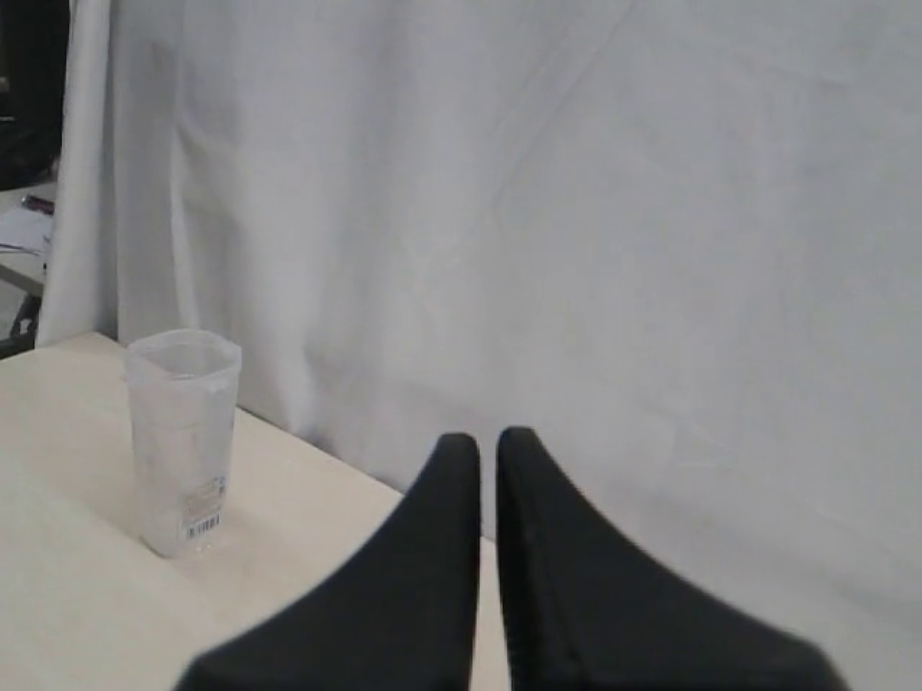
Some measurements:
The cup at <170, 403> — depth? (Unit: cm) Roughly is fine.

around 53 cm

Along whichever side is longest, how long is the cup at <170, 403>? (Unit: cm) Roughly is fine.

around 18 cm

